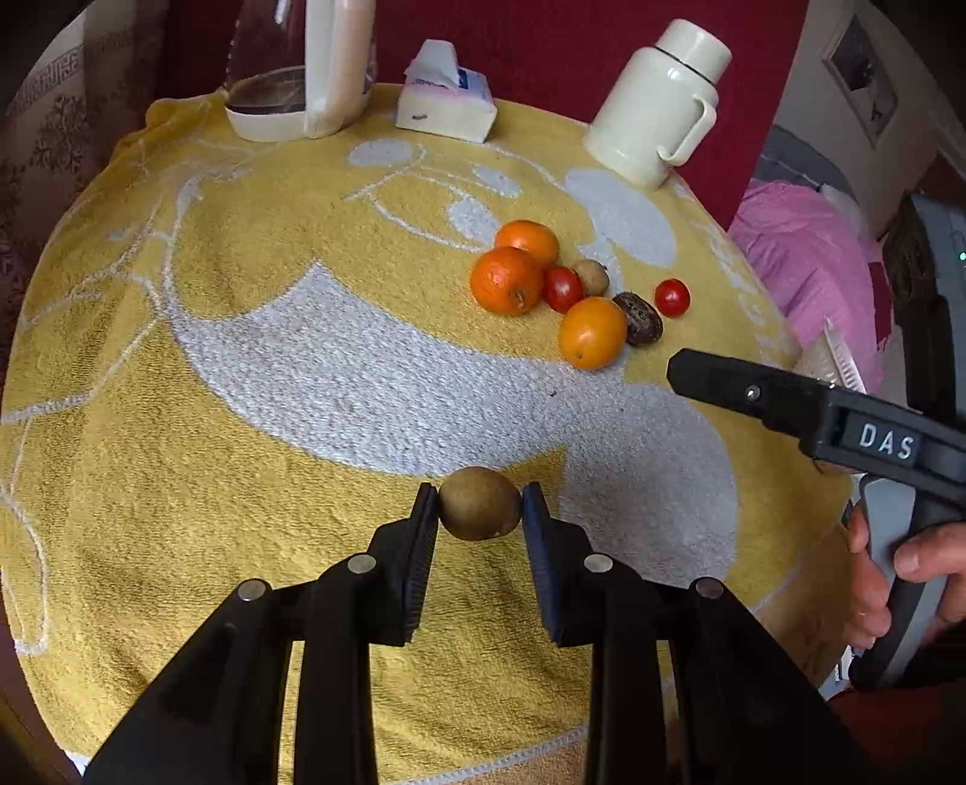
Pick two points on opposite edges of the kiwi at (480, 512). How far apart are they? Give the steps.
Physical size ≈ 2.5 cm
Endpoints: (480, 467), (480, 540)
Size in the image = 540 - 467 = 73 px
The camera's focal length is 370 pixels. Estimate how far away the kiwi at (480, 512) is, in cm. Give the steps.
Depth = focal length × physical size / size in the image = 370 × 2.5 / 73 = 12.7 cm
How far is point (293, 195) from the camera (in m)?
0.203
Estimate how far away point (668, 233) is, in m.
0.339
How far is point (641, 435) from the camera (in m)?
0.205
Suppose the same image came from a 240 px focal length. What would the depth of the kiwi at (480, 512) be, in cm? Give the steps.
Depth = focal length × physical size / size in the image = 240 × 2.5 / 73 = 8.2 cm
